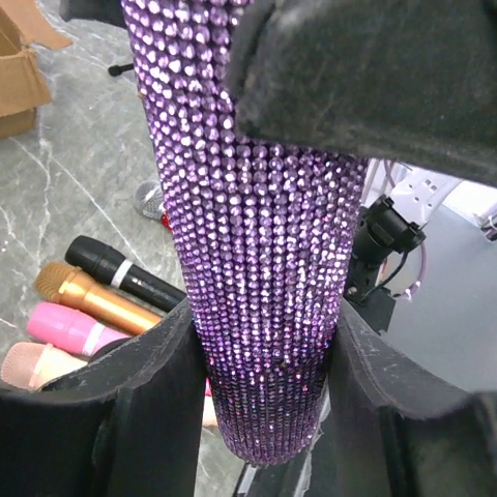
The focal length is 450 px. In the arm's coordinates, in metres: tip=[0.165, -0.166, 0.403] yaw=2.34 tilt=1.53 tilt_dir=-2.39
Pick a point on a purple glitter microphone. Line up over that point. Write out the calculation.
Purple glitter microphone: pixel (260, 197)
Spot straight below the gripper: (131, 484)
Offset right in the image ≈ -0.028 m (measured in the arm's xy plane; from this camera angle, the point appears right of the landing spot)
Offset up in the image ≈ -0.024 m (measured in the arm's xy plane; from this camera angle, the point appears above the landing spot)
Image right, in the arm's axes = (cos(yaw), sin(yaw)) = (cos(2.34), sin(2.34)) = (-0.696, 0.718)
Image up, in the arm's axes = (-sin(yaw), cos(yaw)) = (-0.718, -0.696)
Move = offset right × image right + offset up × image up = -0.028 × (-0.696, 0.718) + (-0.024) × (-0.718, -0.696) = (0.037, -0.003) m
Goal = tip + move = (0.165, -0.166) + (0.037, -0.003) = (0.202, -0.169) m
Distance to move = √(0.037² + (-0.003)²) = 0.037 m
Lined up before moving (within 0.02 m)? 0.037 ≥ 0.02, so no
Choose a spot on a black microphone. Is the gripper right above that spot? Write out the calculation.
Black microphone: pixel (100, 261)
Spot straight below the gripper: (131, 484)
Offset right in the image ≈ -0.086 m
Offset up in the image ≈ 0.220 m
Image right, in the arm's axes = (cos(yaw), sin(yaw)) = (cos(2.34), sin(2.34)) = (-0.696, 0.718)
Image up, in the arm's axes = (-sin(yaw), cos(yaw)) = (-0.718, -0.696)
Move = offset right × image right + offset up × image up = -0.086 × (-0.696, 0.718) + 0.220 × (-0.718, -0.696) = (-0.098, -0.215) m
Goal = tip + move = (0.165, -0.166) + (-0.098, -0.215) = (0.067, -0.381) m
Distance to move = √((-0.098)² + (-0.215)²) = 0.236 m
Lined up (within 0.02 m)? 0.236 ≥ 0.02, so no
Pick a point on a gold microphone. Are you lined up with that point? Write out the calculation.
Gold microphone: pixel (67, 287)
Spot straight below the gripper: (131, 484)
Offset right in the image ≈ -0.110 m
Offset up in the image ≈ 0.176 m
Image right, in the arm's axes = (cos(yaw), sin(yaw)) = (cos(2.34), sin(2.34)) = (-0.696, 0.718)
Image up, in the arm's axes = (-sin(yaw), cos(yaw)) = (-0.718, -0.696)
Move = offset right × image right + offset up × image up = -0.110 × (-0.696, 0.718) + 0.176 × (-0.718, -0.696) = (-0.050, -0.201) m
Goal = tip + move = (0.165, -0.166) + (-0.050, -0.201) = (0.115, -0.367) m
Distance to move = √((-0.050)² + (-0.201)²) = 0.207 m
Lined up (within 0.02 m)? 0.207 ≥ 0.02, so no
